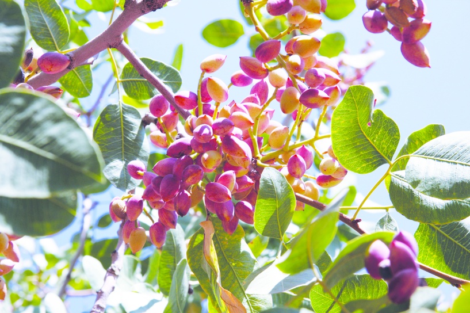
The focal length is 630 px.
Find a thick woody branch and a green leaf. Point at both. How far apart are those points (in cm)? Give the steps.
Thick woody branch: pixel (150, 77), depth ≈ 51.3 cm
Green leaf: pixel (121, 143), depth ≈ 54.5 cm
Gap in the image plane ≈ 6.1 cm
Depth gap = 54.5 - 51.3 = 3.2 cm
Distance = √(gap in the image plane² + depth gap²) = √(6.1² + 3.2²) = 6.9 cm
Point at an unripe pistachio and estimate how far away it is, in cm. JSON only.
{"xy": [375, 258], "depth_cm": 34.6}
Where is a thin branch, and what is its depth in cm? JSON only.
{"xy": [80, 250], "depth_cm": 77.3}
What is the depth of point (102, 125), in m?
0.545
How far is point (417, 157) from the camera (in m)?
0.433
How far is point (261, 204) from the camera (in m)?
0.436
